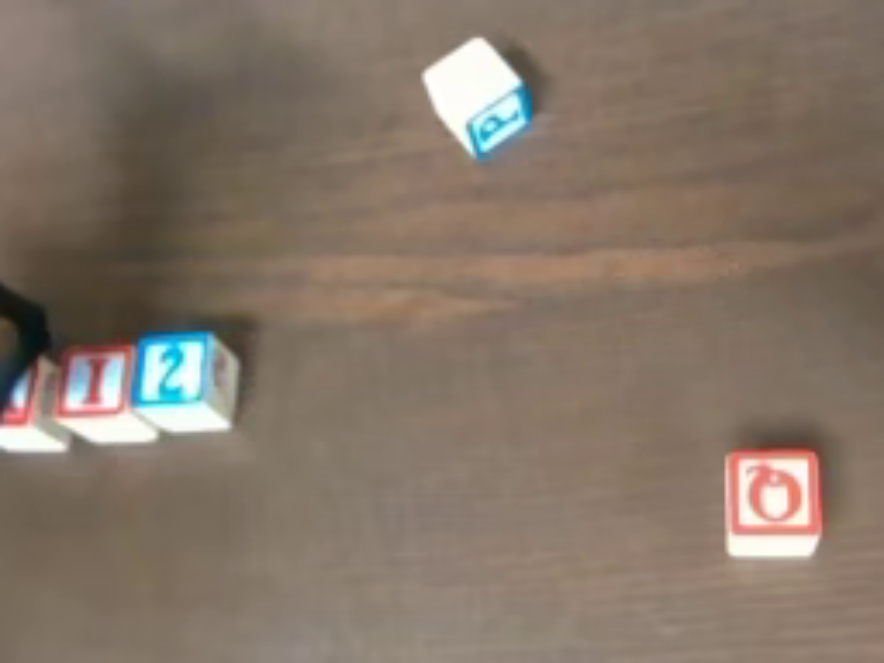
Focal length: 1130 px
Prompt: Exceeds 2 centimetres in width: the block at pixel <775, 481>?
A) No
B) Yes
Response: B

